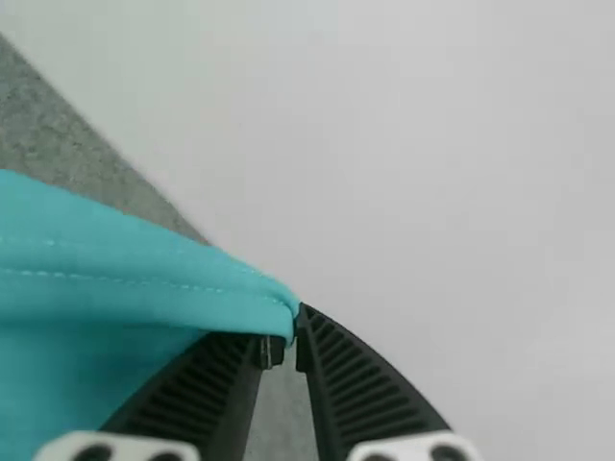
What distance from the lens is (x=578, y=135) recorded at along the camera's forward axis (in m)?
0.292

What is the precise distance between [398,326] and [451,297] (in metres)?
0.058

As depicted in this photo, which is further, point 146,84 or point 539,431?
point 539,431

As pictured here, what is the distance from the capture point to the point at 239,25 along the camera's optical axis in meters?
0.294

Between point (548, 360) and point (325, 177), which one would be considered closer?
point (325, 177)

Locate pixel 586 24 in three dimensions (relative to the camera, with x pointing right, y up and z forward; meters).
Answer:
(0.165, 0.126, 0.264)

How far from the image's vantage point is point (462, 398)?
1.410 feet

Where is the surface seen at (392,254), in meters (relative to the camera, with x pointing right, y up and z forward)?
(0.065, -0.020, 0.371)

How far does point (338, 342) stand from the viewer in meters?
0.109

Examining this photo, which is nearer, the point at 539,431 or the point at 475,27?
the point at 475,27

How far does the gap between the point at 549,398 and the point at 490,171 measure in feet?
0.772

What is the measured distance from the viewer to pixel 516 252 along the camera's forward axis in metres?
0.344

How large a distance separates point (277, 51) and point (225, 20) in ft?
0.131

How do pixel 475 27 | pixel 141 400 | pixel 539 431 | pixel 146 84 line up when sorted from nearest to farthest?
1. pixel 141 400
2. pixel 475 27
3. pixel 146 84
4. pixel 539 431

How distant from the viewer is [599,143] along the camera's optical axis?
0.958 ft

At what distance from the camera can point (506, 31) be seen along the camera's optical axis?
0.894ft

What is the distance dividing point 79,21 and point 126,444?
0.331 m

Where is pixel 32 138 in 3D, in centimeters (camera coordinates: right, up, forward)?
(-20.8, 6.7, 31.7)

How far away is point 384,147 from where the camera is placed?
0.321m

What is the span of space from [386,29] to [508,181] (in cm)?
13.9

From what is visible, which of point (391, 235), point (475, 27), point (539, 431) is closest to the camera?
point (475, 27)

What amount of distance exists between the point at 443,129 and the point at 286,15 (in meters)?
0.132

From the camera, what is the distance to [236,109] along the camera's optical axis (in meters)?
0.322
